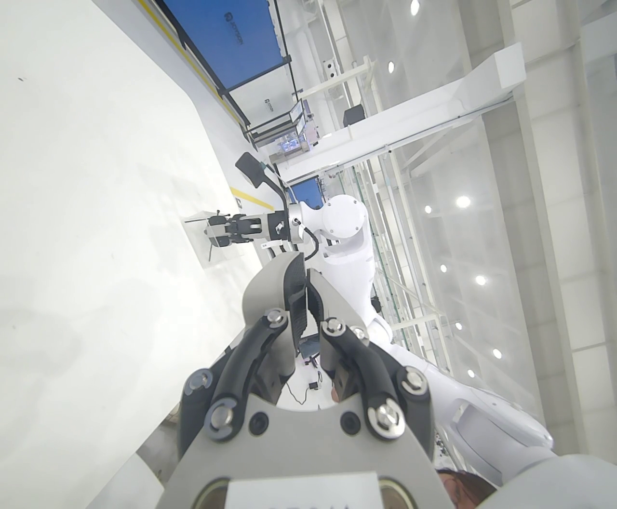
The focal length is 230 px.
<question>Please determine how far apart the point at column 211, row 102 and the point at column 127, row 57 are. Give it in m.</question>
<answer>Approximately 2.374 m</answer>
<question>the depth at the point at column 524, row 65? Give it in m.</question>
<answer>Approximately 2.050 m</answer>
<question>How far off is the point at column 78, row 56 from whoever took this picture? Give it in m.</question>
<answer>Approximately 0.253 m</answer>
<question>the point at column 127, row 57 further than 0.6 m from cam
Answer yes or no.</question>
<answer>No</answer>
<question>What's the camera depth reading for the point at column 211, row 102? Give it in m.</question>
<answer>Approximately 2.180 m</answer>
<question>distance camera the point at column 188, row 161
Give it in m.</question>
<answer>Approximately 0.437 m</answer>
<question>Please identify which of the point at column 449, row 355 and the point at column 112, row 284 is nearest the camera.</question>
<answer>The point at column 112, row 284</answer>
